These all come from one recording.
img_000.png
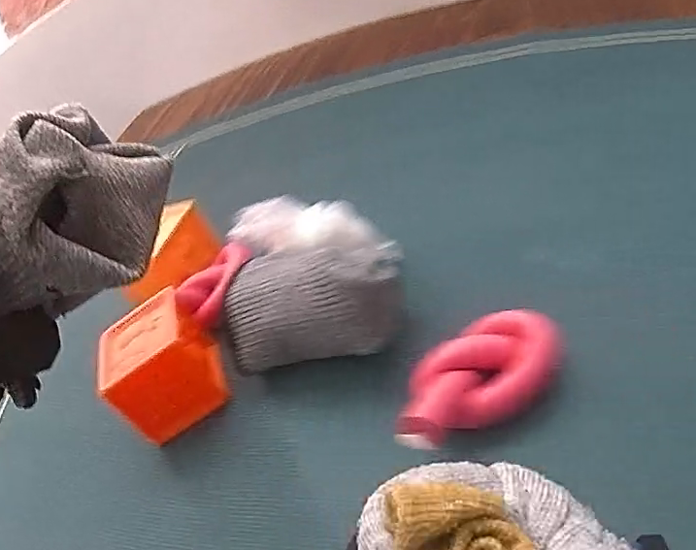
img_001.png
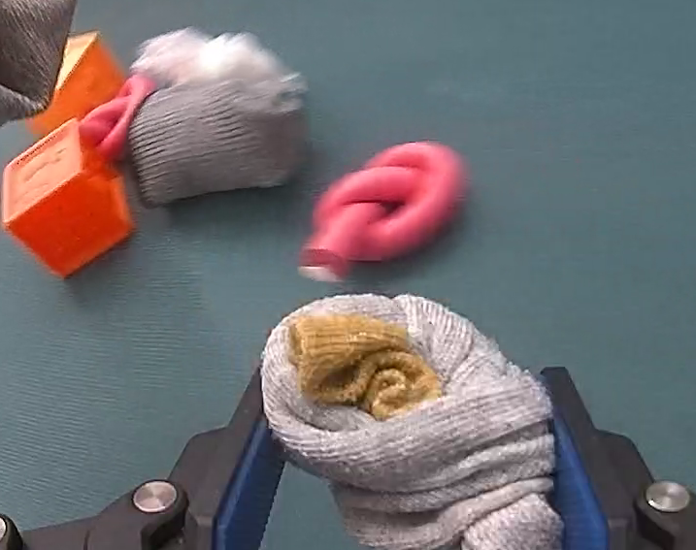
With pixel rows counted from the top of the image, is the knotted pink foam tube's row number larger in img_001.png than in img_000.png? No
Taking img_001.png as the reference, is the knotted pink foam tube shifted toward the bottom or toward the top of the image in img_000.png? Toward the bottom
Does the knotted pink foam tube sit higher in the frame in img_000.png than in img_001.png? No
